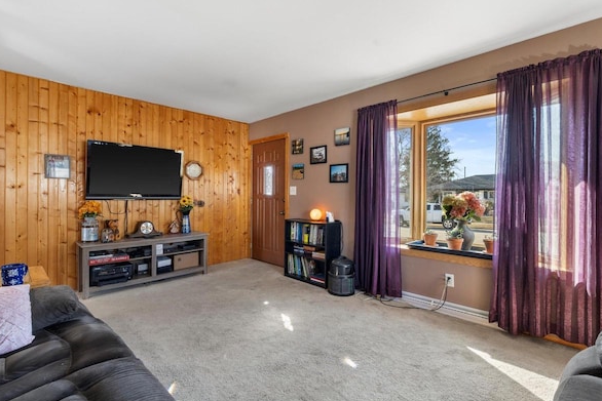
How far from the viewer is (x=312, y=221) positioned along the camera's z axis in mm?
3836

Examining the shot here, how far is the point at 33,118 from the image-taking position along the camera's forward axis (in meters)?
3.19

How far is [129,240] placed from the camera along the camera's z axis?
3593 mm

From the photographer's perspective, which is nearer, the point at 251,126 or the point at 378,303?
the point at 378,303

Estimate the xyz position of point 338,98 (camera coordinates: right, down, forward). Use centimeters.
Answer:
(49, -133, 377)

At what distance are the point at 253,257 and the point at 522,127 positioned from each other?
4.21 m

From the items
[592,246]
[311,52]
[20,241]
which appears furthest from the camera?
[20,241]

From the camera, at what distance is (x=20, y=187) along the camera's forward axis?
312 cm

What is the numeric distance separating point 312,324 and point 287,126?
2.99m

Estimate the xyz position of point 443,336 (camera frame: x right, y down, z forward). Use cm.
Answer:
(114, 110, 233)

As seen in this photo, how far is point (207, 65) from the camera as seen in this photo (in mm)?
2898

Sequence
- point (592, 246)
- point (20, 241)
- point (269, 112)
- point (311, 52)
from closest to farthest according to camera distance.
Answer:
point (592, 246), point (311, 52), point (20, 241), point (269, 112)

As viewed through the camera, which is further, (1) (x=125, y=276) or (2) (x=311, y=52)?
(1) (x=125, y=276)

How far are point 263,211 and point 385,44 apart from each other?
3.25 metres

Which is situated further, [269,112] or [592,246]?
[269,112]

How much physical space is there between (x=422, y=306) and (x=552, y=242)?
127cm

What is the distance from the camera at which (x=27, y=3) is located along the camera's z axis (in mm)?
1969

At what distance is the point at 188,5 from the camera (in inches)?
78.6

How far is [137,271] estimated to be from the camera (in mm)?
3762

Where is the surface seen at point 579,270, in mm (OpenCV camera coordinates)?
(2015, 505, 2096)

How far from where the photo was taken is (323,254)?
362 centimetres

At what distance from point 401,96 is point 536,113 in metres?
1.27

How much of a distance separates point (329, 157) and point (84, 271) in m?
3.16
